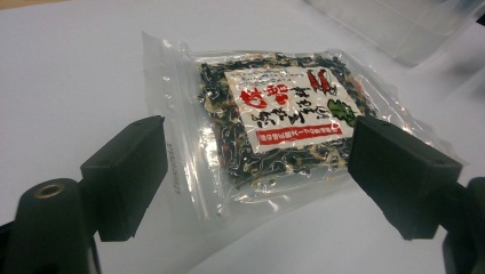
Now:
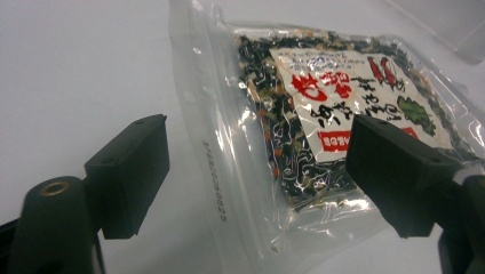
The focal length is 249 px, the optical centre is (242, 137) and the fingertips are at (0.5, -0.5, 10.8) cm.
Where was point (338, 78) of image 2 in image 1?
[278, 89]
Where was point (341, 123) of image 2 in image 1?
[276, 124]
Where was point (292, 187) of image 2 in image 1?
[234, 172]
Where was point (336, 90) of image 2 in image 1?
[276, 99]
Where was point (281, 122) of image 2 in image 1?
[229, 126]
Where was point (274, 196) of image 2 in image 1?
[219, 178]
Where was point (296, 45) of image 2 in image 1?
[247, 66]
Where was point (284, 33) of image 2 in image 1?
[237, 58]
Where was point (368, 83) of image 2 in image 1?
[304, 91]
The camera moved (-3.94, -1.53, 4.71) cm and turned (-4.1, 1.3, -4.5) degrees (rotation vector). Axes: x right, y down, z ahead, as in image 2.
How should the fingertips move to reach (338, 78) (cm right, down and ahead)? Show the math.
Same point in image 1: (278, 89)
Lens distortion: small
Corrected for the turn = (278, 89) rotated by (4.1, -1.3, 4.5) degrees = (277, 73)
Shift in x = 277 - 338 = -61 px
Pixels from centre = 277 - 242 = 35 px
Depth = (focal length * move right - pixels from centre * move ahead) / shift = (249 * (-3.94) - 35 * 4.71) / (-61) = (-981.06 - 164.85) / (-61) = -1145.91 / (-61) = 18.8 cm
Right of the camera = (x - centre x) * depth / focal length = (338 - 242) * 18.8 / 249 = 7.2 cm
Down from the camera = (y - centre y) * depth / focal length = (78 - 137) * 18.8 / 249 = -4.5 cm
Offset = (right, down, depth) - fingertips = (7.2, -4.5, 18.8) - (0.5, -0.5, 10.8) = (6.7, -4.0, 8.0) cm
If I closed now, would that point be between the fingertips? no
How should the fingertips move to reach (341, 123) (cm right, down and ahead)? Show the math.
Same point in image 1: (276, 124)
Lens distortion: small
Corrected for the turn = (276, 124) rotated by (4.1, -1.3, 4.5) degrees = (272, 109)
Shift in x = 272 - 341 = -69 px
Pixels from centre = 272 - 242 = 30 px
Depth = (focal length * move right - pixels from centre * move ahead) / shift = (249 * (-3.94) - 30 * 4.71) / (-69) = (-981.06 - 141.3) / (-69) = -1122.36 / (-69) = 16.3 cm
Right of the camera = (x - centre x) * depth / focal length = (341 - 242) * 16.3 / 249 = 6.5 cm
Down from the camera = (y - centre y) * depth / focal length = (123 - 137) * 16.3 / 249 = -0.9 cm
Offset = (right, down, depth) - fingertips = (6.5, -0.9, 16.3) - (0.5, -0.5, 10.8) = (6.0, -0.4, 5.5) cm
If I closed now, would that point be between the fingertips? no
